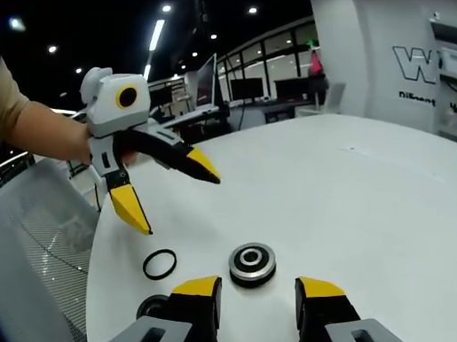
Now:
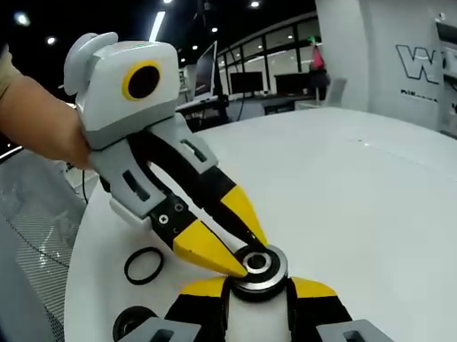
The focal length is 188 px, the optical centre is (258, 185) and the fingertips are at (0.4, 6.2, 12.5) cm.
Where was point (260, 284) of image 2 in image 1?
[253, 273]
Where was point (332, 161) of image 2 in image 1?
[324, 170]
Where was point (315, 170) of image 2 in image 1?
[308, 179]
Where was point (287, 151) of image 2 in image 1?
[284, 162]
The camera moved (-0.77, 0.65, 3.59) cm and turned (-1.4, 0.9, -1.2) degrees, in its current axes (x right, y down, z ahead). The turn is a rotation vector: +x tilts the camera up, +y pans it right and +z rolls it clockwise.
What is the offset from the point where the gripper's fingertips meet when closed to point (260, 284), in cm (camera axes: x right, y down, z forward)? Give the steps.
In image 1: (253, 273)
Lens distortion: large, but it has little effect on this depth
Corrected for the turn = (253, 273) rotated by (1.4, -0.9, 1.2) degrees = (248, 267)
Parallax in y = 267 - 284 = -17 px
Pixels from centre = 267 - 185 = 82 px
Depth = (focal length * move down - pixels from centre * move ahead) / parallax = (188 * 0.65 - 82 * 3.59) / (-17) = (122.2 - 294.38) / (-17) = -172.18 / (-17) = 10.1 cm
Right of the camera ≈ 0.1 cm
Down from the camera ≈ 5.9 cm
From the fingertips = (right, down, depth) - fingertips = (0.1, 5.9, 10.1) - (0.4, 6.2, 12.5) = (-0.3, -0.3, -2.4) cm
Between the fingers? yes
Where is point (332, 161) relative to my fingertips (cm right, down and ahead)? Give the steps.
In image 1: (324, 170)
Lens distortion: too large to triangulate
Depth ≈ 29.9 cm
Right of the camera ≈ 12.5 cm
Down from the camera ≈ -4.0 cm
From the fingertips = (right, down, depth) - fingertips = (12.5, -4.0, 29.9) - (0.4, 6.2, 12.5) = (12.1, -10.2, 17.4) cm
Between the fingers? no
